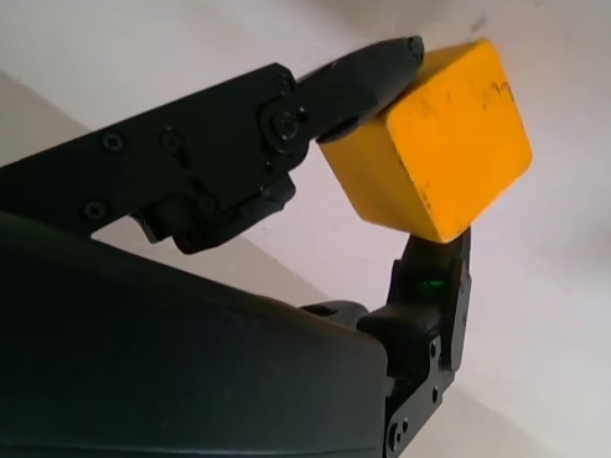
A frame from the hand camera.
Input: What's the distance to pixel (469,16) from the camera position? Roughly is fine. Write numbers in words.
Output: One hundred seventy-one millimetres.
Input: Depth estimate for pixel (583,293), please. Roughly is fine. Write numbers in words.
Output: Two hundred sixty-three millimetres.
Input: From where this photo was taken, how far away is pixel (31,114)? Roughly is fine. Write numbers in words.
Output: Five hundred seventy-six millimetres.
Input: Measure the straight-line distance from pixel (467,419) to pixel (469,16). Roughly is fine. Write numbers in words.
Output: Five hundred ninety-one millimetres.
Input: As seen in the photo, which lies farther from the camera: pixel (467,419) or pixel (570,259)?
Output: Pixel (467,419).
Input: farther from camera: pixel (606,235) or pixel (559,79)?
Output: Pixel (606,235).
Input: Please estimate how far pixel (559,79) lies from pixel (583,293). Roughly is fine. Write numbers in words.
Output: One hundred forty-six millimetres.
